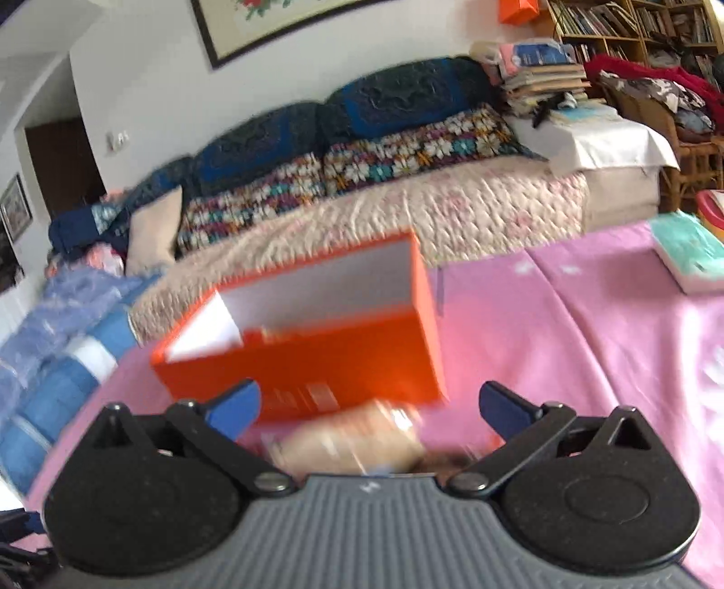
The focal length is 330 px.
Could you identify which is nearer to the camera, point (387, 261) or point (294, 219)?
point (387, 261)

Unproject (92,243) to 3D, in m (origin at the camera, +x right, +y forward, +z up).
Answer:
(-1.484, 1.311, 0.310)

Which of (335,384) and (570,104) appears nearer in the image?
(335,384)

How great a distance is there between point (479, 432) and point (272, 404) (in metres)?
0.19

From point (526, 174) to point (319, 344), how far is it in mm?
808

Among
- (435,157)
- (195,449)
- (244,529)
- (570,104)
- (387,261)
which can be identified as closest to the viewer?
(244,529)

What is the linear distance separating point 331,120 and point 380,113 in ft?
0.71

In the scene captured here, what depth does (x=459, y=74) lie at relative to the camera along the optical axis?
121.8 cm

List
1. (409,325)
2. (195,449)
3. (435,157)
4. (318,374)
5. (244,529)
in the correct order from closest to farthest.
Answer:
1. (244,529)
2. (195,449)
3. (409,325)
4. (318,374)
5. (435,157)

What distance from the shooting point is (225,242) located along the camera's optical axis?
119.9 cm

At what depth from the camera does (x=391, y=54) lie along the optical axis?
137.2cm

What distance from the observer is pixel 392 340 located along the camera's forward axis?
24.9cm

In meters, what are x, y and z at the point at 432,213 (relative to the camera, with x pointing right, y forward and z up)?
(0.148, 0.819, 0.221)

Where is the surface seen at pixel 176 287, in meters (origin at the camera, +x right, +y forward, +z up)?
(-0.632, 0.957, 0.047)

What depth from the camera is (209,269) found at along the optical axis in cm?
95.9

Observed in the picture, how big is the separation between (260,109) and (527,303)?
1.74 metres

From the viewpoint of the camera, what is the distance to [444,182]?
3.104ft

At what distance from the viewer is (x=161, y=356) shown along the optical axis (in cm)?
30.6

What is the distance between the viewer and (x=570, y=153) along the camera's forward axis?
0.73 meters

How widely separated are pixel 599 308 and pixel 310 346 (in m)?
0.30

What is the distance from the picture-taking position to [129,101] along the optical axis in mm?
1492

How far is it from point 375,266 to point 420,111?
119.4 centimetres
